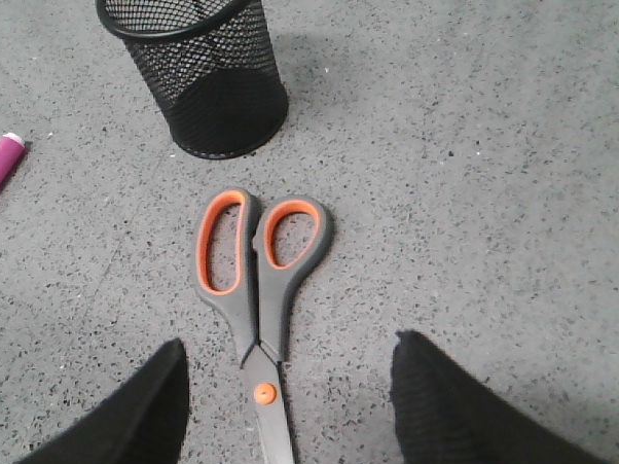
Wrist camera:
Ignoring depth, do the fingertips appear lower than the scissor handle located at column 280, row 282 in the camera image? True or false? True
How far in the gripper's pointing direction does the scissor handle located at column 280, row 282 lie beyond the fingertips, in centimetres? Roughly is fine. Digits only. 13
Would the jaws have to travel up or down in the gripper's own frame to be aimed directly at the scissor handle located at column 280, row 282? down
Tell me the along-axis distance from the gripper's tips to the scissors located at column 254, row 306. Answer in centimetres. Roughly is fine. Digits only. 13
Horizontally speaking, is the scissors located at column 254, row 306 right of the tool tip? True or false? False
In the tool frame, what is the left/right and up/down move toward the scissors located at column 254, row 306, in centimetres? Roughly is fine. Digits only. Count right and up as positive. (-2, -5)
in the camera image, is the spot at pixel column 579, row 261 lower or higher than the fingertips Higher
